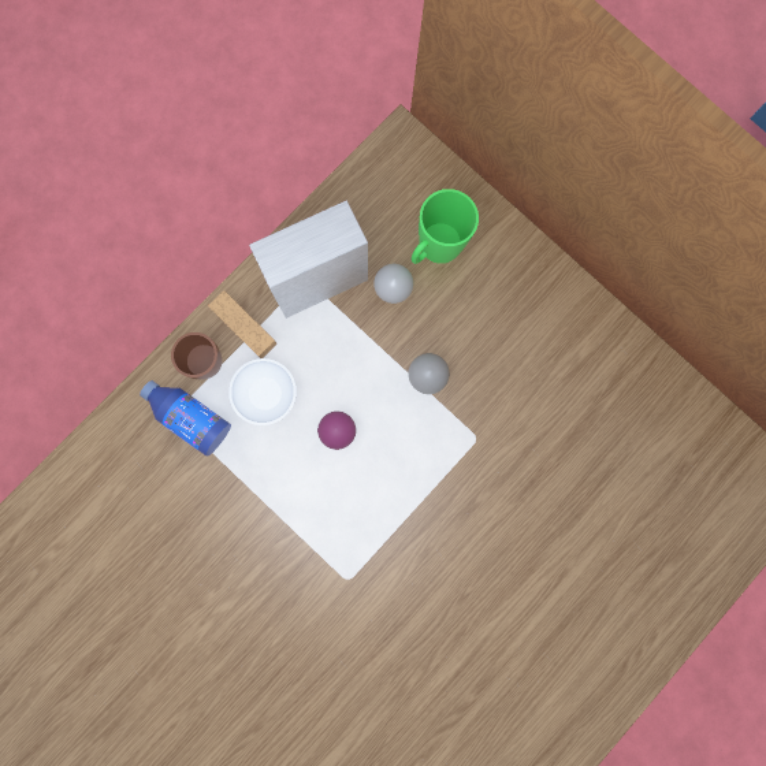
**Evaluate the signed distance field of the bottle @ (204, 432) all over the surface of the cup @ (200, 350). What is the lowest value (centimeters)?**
2

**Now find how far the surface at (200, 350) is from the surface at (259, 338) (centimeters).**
10

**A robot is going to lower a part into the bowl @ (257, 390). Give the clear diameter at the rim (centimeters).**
9

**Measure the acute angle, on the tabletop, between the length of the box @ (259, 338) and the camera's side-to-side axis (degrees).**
45

